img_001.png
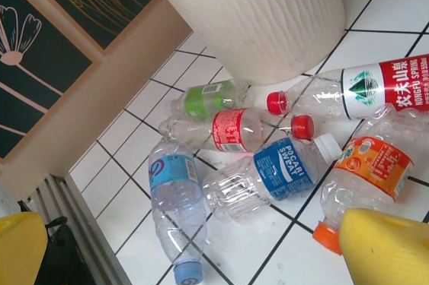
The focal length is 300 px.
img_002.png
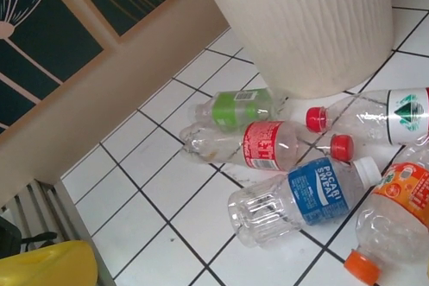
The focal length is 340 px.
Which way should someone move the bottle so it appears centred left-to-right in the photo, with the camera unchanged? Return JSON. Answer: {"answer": "left"}
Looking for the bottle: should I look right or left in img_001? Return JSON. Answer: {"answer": "right"}
